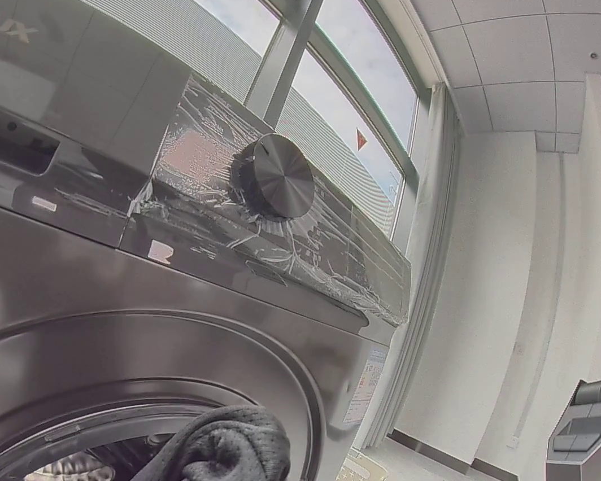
### Are the camera and point (241, 49) separated by more than 0.5 metres?
yes

### Determine whether point (434, 159) is located at a distance greater than 4.5 metres from the camera.
no

### Hey, which is nearer the camera, point (396, 122) or point (333, 149)?
point (333, 149)

